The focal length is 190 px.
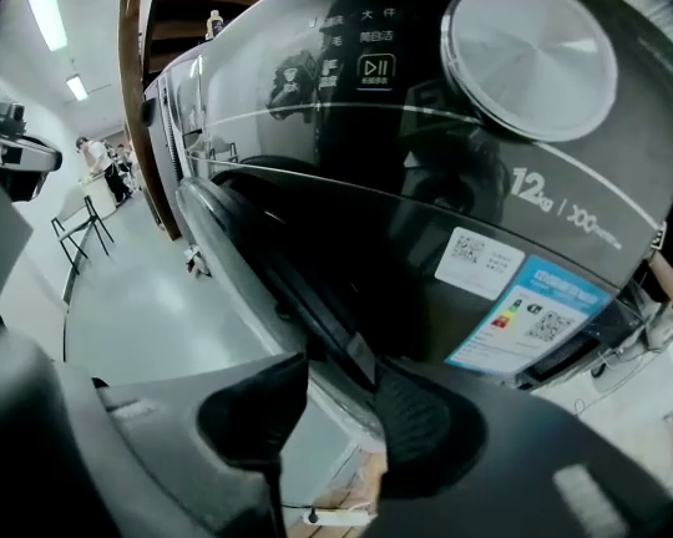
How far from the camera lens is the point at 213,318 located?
2.775ft

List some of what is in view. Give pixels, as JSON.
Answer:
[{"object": "power strip", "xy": [334, 519]}]

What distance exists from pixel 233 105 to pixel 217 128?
48mm

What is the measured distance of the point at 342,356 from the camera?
0.322ft

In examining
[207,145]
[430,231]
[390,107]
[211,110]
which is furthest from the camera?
[207,145]

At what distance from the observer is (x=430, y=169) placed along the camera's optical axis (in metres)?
0.07

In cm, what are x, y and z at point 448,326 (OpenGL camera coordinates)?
(7.7, -4.1, -11.6)

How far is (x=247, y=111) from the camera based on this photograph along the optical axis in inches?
4.40

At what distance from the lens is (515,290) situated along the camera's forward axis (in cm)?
7.7

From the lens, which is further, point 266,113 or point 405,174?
point 266,113

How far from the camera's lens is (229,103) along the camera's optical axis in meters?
0.12

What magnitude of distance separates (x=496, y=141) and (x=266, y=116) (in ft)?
0.45

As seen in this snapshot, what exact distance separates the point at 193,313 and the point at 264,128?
1.09 meters

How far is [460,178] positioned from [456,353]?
0.13 meters

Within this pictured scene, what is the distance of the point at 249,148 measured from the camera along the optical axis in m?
0.13

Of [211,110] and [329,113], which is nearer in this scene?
[329,113]

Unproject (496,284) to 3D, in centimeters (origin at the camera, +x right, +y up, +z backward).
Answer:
(8.5, -0.9, -8.2)

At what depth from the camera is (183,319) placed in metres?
0.84
